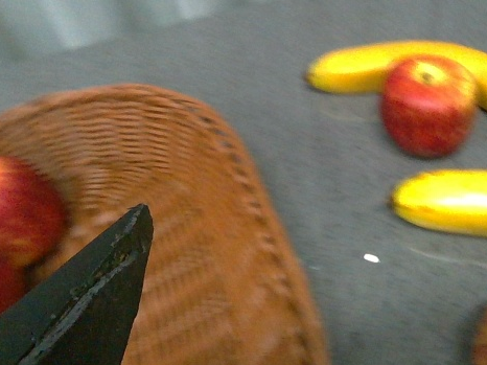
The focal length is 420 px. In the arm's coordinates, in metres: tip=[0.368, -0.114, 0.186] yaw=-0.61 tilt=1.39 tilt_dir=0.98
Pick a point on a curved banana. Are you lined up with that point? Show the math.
Curved banana: at (457, 201)
Going straight down, the gripper lands at: (327, 364)
Gap right in the image: about 0.087 m
Gap up in the image: about 0.101 m
Image right, in the arm's axes = (cos(yaw), sin(yaw)) = (cos(-0.61), sin(-0.61)) = (0.820, -0.573)
Image up, in the arm's axes = (-sin(yaw), cos(yaw)) = (0.573, 0.820)
Move = gap right * image right + gap up * image up = 0.087 * (0.820, -0.573) + 0.101 * (0.573, 0.820) = (0.129, 0.033) m
New position = tip + move = (0.368, -0.114) + (0.129, 0.033) = (0.497, -0.081) m
Length of the move = sqrt(0.129^2 + 0.033^2) = 0.133 m
Lined up (within 0.02 m)? 0.133 >= 0.02, so no
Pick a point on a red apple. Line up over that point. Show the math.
Red apple: at (4, 208)
Going straight down, the gripper lands at: (327, 364)
Gap right in the image: about -0.181 m
Gap up in the image: about 0.087 m
Image right, in the arm's axes = (cos(yaw), sin(yaw)) = (cos(-0.61), sin(-0.61)) = (0.820, -0.573)
Image up, in the arm's axes = (-sin(yaw), cos(yaw)) = (0.573, 0.820)
Move = gap right * image right + gap up * image up = -0.181 * (0.820, -0.573) + 0.087 * (0.573, 0.820) = (-0.099, 0.175) m
New position = tip + move = (0.368, -0.114) + (-0.099, 0.175) = (0.269, 0.061) m
Length of the move = sqrt((-0.099)^2 + 0.175^2) = 0.201 m
Lined up before moving (within 0.02 m)? 0.201 >= 0.02, so no
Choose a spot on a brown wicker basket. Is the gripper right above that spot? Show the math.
Brown wicker basket: at (227, 300)
Going straight down, the gripper lands at: (327, 364)
Gap right in the image: about -0.055 m
Gap up in the image: about 0.052 m
Image right, in the arm's axes = (cos(yaw), sin(yaw)) = (cos(-0.61), sin(-0.61)) = (0.820, -0.573)
Image up, in the arm's axes = (-sin(yaw), cos(yaw)) = (0.573, 0.820)
Move = gap right * image right + gap up * image up = -0.055 * (0.820, -0.573) + 0.052 * (0.573, 0.820) = (-0.015, 0.074) m
New position = tip + move = (0.368, -0.114) + (-0.015, 0.074) = (0.353, -0.040) m
Length of the move = sqrt((-0.015)^2 + 0.074^2) = 0.076 m
Lined up (within 0.02 m)? 0.076 >= 0.02, so no
